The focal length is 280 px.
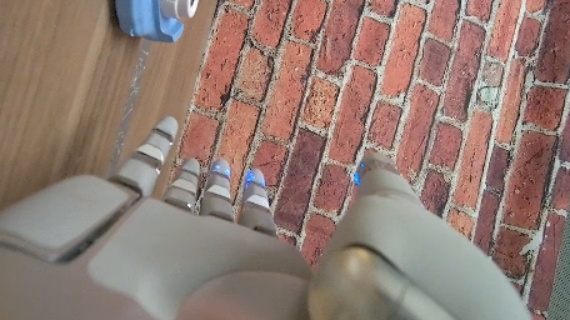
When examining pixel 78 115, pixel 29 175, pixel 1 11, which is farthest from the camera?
pixel 78 115

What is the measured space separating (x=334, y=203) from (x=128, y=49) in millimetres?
441

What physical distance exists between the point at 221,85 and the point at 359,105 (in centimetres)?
27.2

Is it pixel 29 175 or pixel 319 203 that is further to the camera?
pixel 319 203

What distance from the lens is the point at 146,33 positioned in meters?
0.193

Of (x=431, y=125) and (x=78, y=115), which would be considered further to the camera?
(x=431, y=125)

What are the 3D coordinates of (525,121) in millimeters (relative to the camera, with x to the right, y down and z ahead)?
(499, -76, 664)

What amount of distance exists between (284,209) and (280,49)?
11.24 inches

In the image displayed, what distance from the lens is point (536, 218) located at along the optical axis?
64.9 centimetres

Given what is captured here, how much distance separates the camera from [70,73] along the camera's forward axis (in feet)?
0.491

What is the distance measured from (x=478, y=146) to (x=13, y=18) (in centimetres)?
73.0

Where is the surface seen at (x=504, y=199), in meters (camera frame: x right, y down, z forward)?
(0.446, 0.074, 0.650)

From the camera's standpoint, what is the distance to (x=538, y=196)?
2.141 feet

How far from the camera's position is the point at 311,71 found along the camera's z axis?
0.550 m

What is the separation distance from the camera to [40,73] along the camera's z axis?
5.00 inches

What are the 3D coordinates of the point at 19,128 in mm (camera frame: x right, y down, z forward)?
(-134, -15, 123)

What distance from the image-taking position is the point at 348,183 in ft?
1.852

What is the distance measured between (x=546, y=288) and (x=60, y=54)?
865mm

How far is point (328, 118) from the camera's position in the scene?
0.556 metres

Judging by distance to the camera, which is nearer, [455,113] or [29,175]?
[29,175]

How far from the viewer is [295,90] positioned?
54.2cm

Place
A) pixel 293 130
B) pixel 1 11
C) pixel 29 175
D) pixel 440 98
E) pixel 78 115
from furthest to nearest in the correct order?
pixel 440 98 > pixel 293 130 > pixel 78 115 > pixel 29 175 > pixel 1 11

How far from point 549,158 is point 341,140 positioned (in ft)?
1.445
